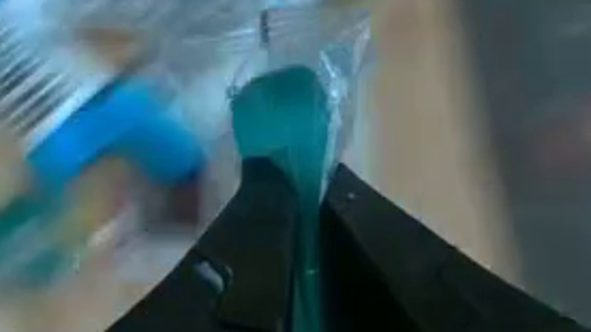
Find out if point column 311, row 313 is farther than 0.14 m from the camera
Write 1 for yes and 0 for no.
0

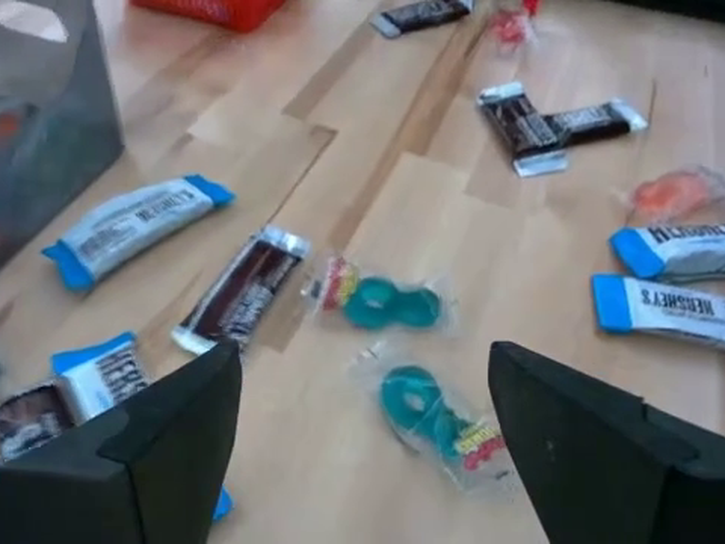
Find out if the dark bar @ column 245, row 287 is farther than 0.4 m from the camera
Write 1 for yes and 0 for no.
0

